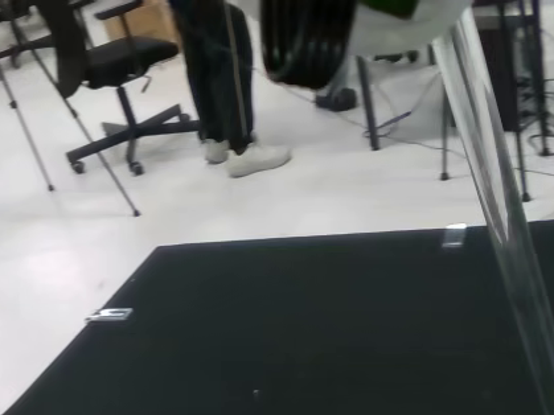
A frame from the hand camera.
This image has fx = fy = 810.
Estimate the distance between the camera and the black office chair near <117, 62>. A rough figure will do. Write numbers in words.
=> three hundred twenty-four centimetres
